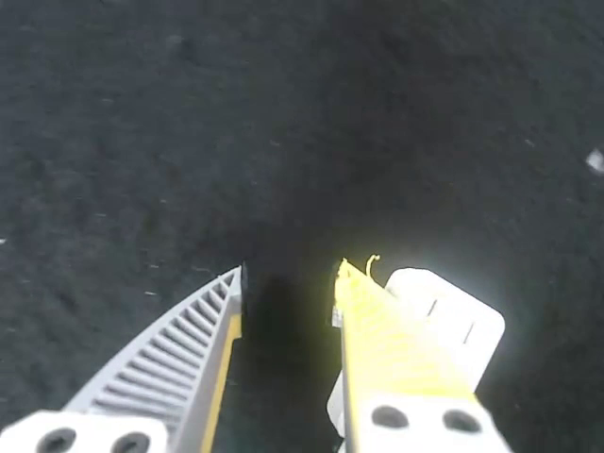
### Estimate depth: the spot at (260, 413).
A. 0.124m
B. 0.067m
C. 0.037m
A

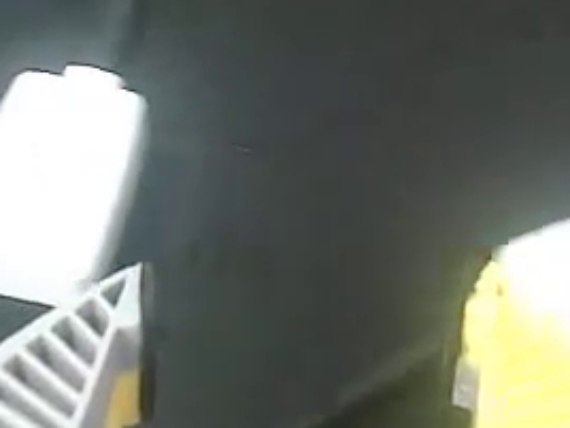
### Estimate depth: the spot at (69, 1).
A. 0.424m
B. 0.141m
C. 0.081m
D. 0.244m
D

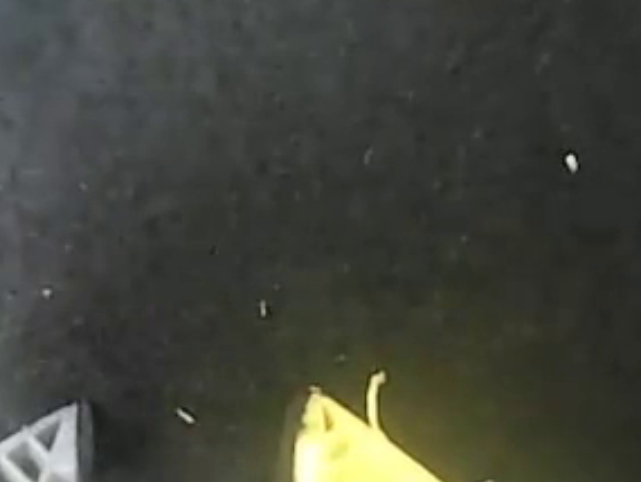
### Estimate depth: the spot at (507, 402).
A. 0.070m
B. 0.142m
B

